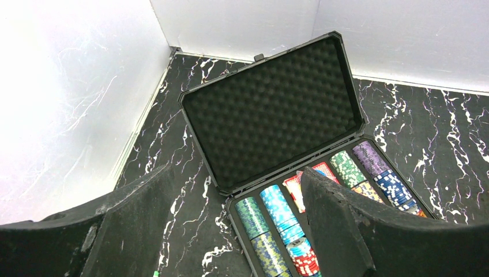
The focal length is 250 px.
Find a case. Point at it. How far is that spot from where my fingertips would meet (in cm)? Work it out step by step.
Where the fingertips would meet: pixel (235, 170), depth: about 14.9 cm
Case: pixel (274, 116), depth: about 49.1 cm
Ahead = object depth - fingertip depth = 49.1 - 14.9 = 34.2 cm
Right of the fingertips: about 7.0 cm
Down from the fingertips: about -6.5 cm
Total distance = sqrt(ahead^2 + right^2 + down^2) = sqrt(34.2^2 + 7.0^2 + (-6.5)^2) = 35.5 cm
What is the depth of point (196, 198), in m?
0.53
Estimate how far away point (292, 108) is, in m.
0.50
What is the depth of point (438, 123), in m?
0.57
